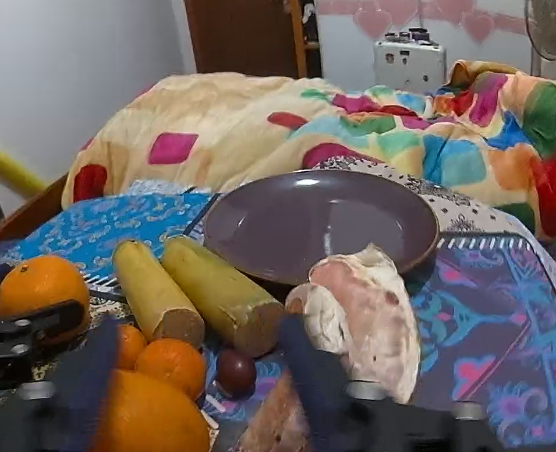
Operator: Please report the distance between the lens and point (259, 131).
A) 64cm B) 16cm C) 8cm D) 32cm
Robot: A
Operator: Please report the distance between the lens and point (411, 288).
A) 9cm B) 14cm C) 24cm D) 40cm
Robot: C
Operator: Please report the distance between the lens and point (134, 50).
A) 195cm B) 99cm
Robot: A
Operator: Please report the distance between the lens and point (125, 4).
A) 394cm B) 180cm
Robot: B
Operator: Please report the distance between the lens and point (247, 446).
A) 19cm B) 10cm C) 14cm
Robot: C
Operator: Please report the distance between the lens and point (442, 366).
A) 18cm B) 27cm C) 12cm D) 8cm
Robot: A
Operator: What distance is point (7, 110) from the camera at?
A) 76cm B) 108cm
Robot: B
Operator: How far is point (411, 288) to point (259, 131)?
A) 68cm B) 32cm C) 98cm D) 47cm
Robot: D
